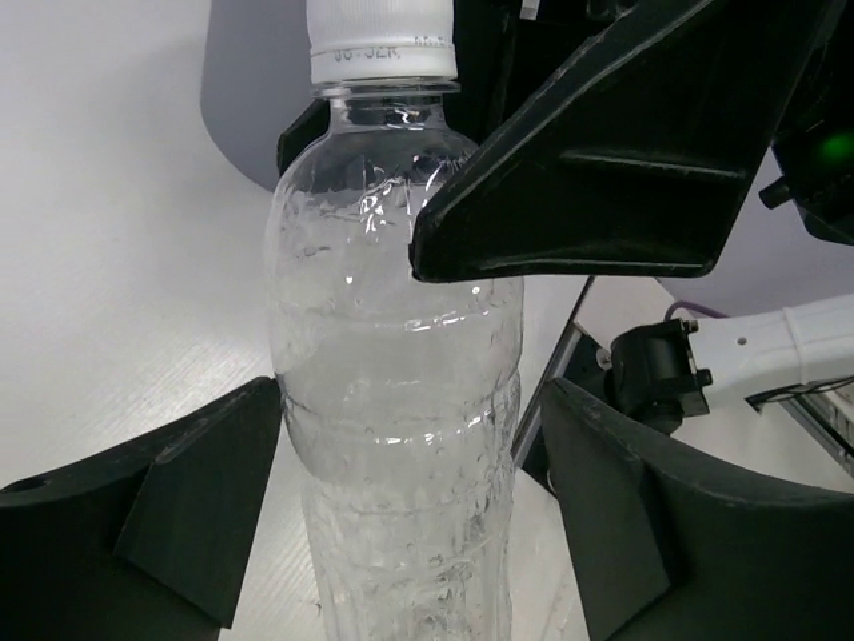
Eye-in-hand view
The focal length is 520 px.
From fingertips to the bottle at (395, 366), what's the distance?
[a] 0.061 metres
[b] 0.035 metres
b
